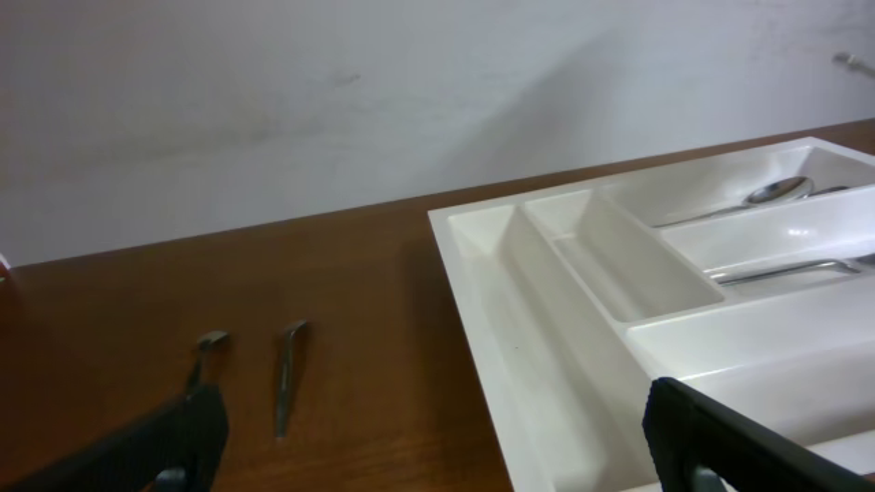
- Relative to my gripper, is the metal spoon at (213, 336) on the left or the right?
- left
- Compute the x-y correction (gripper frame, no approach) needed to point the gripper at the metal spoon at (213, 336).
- The alignment correction needed for the metal spoon at (213, 336) in the gripper's own frame is 20.3 cm left and 17.6 cm down.
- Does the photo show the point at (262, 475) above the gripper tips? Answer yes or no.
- No.
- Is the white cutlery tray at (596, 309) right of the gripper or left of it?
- Should be right.
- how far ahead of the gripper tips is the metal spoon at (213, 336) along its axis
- 25.1 cm along the approach axis.
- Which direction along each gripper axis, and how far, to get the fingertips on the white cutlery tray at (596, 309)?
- The gripper should go 10.5 cm right, 9.5 cm down and 17.6 cm forward.
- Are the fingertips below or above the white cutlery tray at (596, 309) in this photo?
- The fingertips appear below the white cutlery tray at (596, 309) in the photo.
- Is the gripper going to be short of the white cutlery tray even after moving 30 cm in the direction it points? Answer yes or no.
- No.
